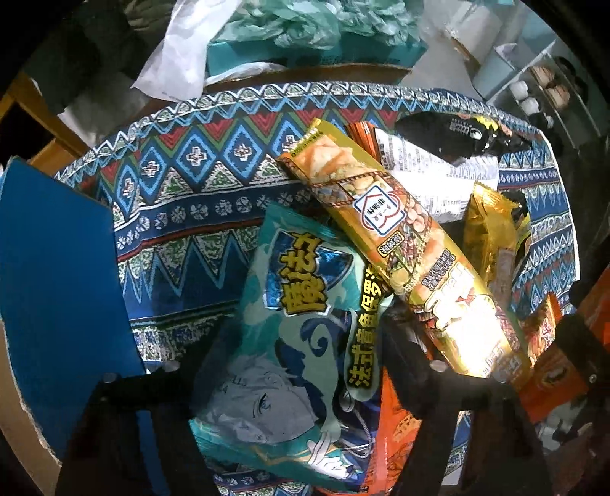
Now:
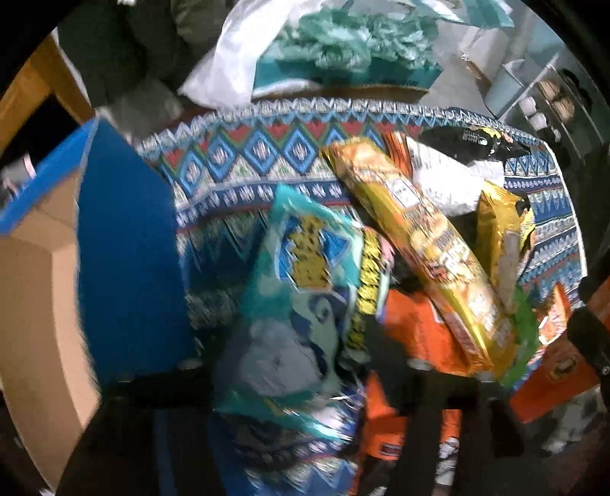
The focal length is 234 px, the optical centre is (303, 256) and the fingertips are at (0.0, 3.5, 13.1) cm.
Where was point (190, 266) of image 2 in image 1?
[133, 297]
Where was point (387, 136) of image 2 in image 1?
[350, 127]
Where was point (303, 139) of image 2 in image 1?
[247, 136]
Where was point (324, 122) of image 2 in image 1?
[274, 112]
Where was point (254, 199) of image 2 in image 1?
[186, 219]
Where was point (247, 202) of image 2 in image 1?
[178, 223]
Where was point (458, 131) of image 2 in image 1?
[444, 119]
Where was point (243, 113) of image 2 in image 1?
[179, 110]
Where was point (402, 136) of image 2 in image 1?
[370, 127]
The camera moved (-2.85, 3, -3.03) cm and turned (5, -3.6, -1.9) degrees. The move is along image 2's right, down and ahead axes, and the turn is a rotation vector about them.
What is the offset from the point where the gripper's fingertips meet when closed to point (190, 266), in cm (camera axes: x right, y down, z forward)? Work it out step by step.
Match in image 1: (133, 297)
Lens distortion: too large to triangulate
Depth ≈ 17.3 cm
Right of the camera ≈ -9.1 cm
Down from the camera ≈ 0.8 cm
Offset = (right, down, depth) − fingertips = (-9.1, 0.8, 17.3) − (0.0, 3.5, 13.1) = (-9.1, -2.7, 4.2) cm
Would the fingertips close on that exact spot? no
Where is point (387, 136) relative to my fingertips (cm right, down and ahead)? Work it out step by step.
Match in image 1: (350, 127)
Lens distortion: too large to triangulate
Depth ≈ 17.5 cm
Right of the camera ≈ 7.2 cm
Down from the camera ≈ -10.5 cm
Offset = (right, down, depth) − fingertips = (7.2, -10.5, 17.5) − (0.0, 3.5, 13.1) = (7.2, -14.0, 4.4) cm
Would the fingertips close on that exact spot? no
